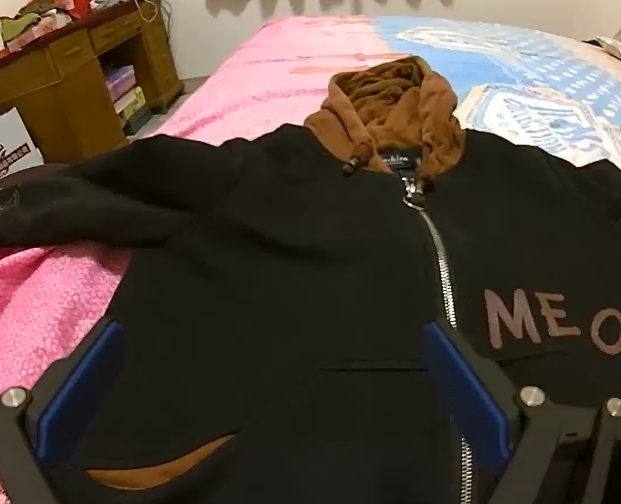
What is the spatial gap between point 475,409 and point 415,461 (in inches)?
4.90

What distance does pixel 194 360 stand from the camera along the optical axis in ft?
0.73

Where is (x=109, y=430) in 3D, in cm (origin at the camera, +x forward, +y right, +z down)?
(18.2, -12.5, 12.0)

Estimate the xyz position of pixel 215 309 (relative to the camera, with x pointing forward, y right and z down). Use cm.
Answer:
(24.9, -6.8, 4.3)

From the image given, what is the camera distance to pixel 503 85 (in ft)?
1.89

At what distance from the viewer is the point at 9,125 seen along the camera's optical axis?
1125 mm

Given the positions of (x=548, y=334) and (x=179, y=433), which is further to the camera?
(x=548, y=334)

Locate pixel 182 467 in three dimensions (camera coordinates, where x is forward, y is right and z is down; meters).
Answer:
(0.169, -0.069, 0.128)

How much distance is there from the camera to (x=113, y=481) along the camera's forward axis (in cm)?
15.5

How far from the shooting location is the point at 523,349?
0.707 ft

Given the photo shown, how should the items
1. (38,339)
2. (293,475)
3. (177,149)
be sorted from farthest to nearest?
(177,149), (38,339), (293,475)

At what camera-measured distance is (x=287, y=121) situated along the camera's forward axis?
0.49m

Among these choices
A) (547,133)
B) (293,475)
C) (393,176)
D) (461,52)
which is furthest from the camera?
(461,52)

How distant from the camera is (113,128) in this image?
1.49 meters

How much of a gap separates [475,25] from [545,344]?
1.34 metres

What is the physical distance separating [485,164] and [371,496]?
34.9 centimetres

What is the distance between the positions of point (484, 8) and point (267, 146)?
2.25 metres

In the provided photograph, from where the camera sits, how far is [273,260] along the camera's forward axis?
27.8 centimetres

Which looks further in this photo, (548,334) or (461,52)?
(461,52)

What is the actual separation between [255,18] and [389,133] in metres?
2.01

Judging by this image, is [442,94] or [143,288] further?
[442,94]

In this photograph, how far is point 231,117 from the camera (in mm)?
514

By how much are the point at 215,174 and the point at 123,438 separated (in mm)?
227
